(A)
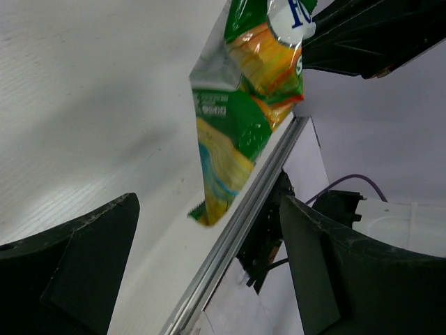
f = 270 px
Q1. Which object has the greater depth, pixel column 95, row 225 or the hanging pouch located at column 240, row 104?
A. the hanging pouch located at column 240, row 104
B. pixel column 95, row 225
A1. A

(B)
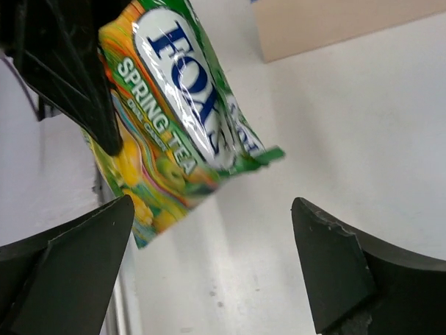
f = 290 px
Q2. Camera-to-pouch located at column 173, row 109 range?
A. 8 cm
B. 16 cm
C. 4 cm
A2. B

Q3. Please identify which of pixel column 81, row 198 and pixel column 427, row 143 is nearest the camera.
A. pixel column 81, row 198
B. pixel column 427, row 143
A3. B

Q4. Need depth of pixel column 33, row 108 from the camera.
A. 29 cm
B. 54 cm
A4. B

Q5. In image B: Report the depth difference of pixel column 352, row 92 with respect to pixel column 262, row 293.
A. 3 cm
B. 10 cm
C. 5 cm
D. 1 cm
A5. C

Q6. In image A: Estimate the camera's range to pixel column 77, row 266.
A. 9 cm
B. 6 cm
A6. A

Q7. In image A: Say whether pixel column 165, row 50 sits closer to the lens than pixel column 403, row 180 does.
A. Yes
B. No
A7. A

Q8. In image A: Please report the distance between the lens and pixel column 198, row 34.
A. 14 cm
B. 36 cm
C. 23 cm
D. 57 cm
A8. B

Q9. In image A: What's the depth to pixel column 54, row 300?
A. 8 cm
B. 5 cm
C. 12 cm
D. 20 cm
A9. A

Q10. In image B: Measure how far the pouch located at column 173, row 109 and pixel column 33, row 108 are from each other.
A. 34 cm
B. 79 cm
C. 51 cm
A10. C

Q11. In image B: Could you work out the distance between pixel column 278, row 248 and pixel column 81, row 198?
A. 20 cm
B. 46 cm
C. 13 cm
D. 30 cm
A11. D

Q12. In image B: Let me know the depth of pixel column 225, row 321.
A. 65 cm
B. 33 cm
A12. B

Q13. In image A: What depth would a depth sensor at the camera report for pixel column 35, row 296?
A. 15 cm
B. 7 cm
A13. B

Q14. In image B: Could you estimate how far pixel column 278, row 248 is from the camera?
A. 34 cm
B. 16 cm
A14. A

